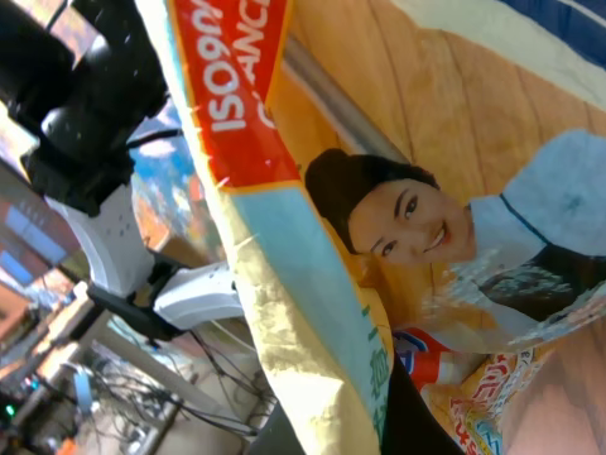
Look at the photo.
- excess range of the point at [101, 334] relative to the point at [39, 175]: 98.0 centimeters
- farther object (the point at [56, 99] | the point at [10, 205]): the point at [10, 205]
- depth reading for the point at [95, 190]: 39.0 centimeters
